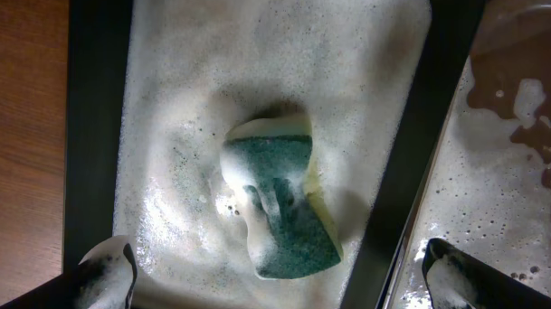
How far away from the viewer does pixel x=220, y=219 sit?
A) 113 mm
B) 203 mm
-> B
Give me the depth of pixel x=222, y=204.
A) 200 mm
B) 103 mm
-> A
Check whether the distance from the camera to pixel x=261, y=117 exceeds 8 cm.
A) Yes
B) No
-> A
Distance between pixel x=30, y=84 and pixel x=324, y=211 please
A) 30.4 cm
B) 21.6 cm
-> B
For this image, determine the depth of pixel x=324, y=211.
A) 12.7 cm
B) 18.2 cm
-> B
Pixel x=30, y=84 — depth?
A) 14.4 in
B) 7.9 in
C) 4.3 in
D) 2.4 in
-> B
